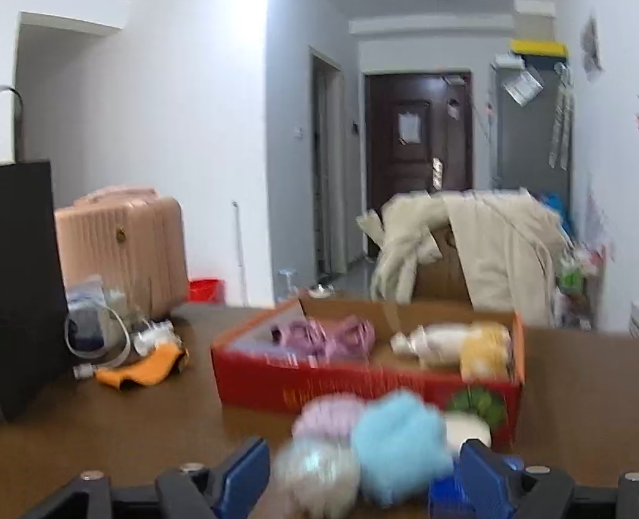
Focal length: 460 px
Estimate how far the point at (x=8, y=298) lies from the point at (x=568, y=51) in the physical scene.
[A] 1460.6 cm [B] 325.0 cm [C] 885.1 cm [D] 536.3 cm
[B]
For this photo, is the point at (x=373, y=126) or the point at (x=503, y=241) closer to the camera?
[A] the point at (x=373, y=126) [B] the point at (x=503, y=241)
[B]
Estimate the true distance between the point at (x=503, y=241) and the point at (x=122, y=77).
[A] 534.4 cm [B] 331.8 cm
[B]
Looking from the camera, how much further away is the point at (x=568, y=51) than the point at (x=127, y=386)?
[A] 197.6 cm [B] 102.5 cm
[A]
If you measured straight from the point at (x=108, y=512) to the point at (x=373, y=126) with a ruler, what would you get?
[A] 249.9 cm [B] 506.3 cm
[B]
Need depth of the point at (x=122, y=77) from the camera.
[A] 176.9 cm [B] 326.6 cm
[B]
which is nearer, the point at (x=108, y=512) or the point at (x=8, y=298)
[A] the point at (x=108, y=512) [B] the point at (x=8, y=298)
[A]
